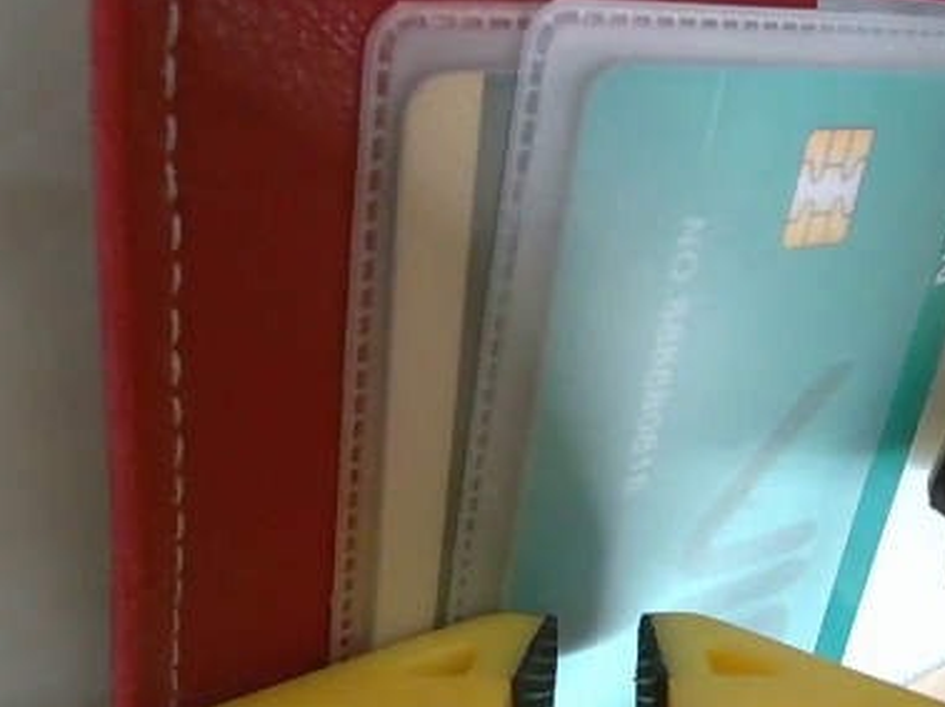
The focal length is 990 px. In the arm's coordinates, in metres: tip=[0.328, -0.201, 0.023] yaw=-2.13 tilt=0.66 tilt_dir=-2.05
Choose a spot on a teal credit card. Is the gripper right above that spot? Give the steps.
Teal credit card: pixel (748, 341)
Where the gripper would land: (530, 601)
Offset right in the image ≈ 0.026 m
Offset up in the image ≈ 0.023 m
Image right, in the arm's axes = (cos(yaw), sin(yaw)) = (cos(-2.13), sin(-2.13)) = (-0.531, -0.848)
Image up, in the arm's axes = (-sin(yaw), cos(yaw)) = (0.848, -0.531)
Move = offset right * image right + offset up * image up = 0.026 * (-0.531, -0.848) + 0.023 * (0.848, -0.531) = (0.006, -0.034) m
Goal = tip + move = (0.328, -0.201) + (0.006, -0.034) = (0.334, -0.235) m
Length of the move = sqrt(0.006^2 + (-0.034)^2) = 0.035 m
Lined up (within 0.02 m)? 0.035 >= 0.02, so no
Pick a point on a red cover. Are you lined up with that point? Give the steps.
Red cover: pixel (261, 266)
Where the gripper would land: (530, 601)
Offset right in the image ≈ -0.023 m
Offset up in the image ≈ 0.042 m
Image right, in the arm's axes = (cos(yaw), sin(yaw)) = (cos(-2.13), sin(-2.13)) = (-0.531, -0.848)
Image up, in the arm's axes = (-sin(yaw), cos(yaw)) = (0.848, -0.531)
Move = offset right * image right + offset up * image up = -0.023 * (-0.531, -0.848) + 0.042 * (0.848, -0.531) = (0.048, -0.003) m
Goal = tip + move = (0.328, -0.201) + (0.048, -0.003) = (0.376, -0.204) m
Length of the move = sqrt(0.048^2 + (-0.003)^2) = 0.048 m
Lined up (within 0.02 m)? 0.048 >= 0.02, so no
